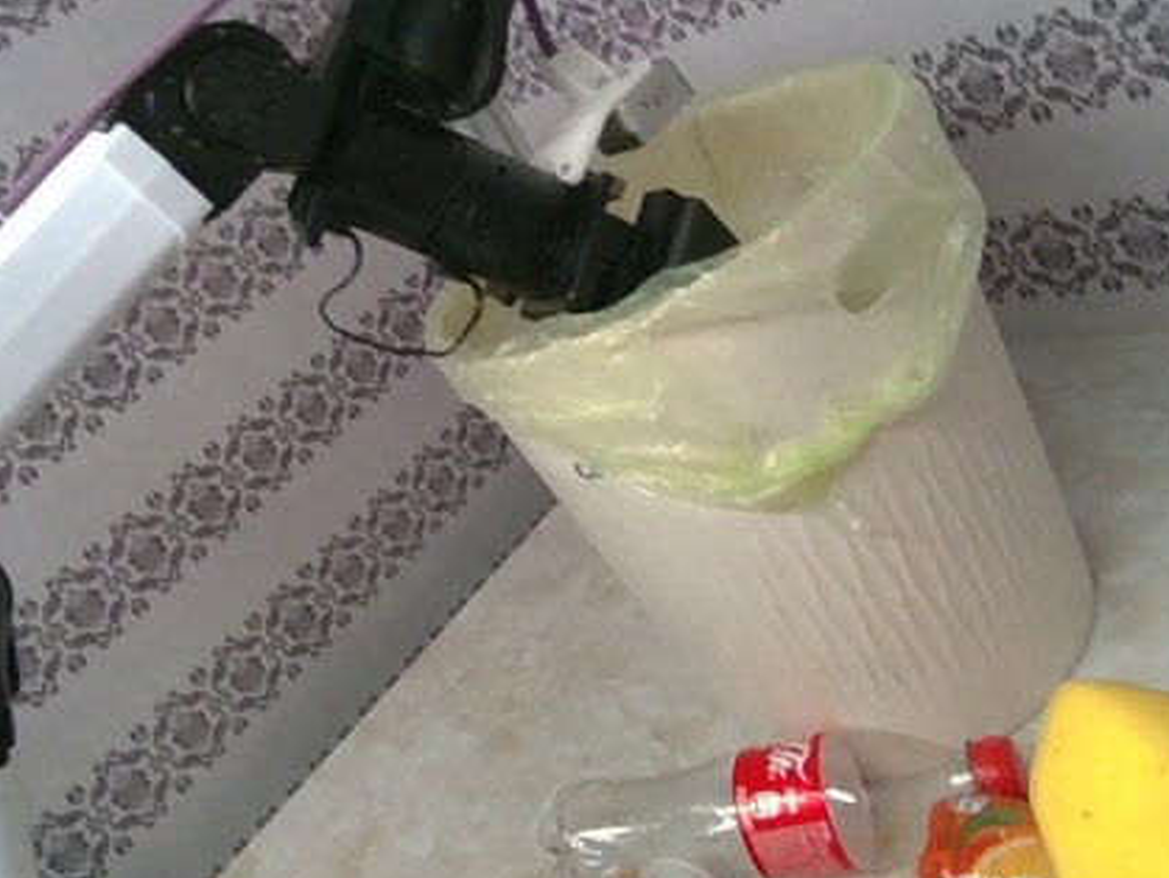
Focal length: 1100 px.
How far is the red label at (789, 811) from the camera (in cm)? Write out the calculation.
Real span ≈ 4.4 cm
Edges: (738, 825), (828, 802)
Span in pixels = √((828 − 738)² + (825 − 802)²) = 93 px
Depth = focal length × real span / span in pixels = 1100 × 4.4 / 93 = 52.0 cm
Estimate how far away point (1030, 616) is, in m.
0.52
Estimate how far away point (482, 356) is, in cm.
48.7
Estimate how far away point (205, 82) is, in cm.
41.1
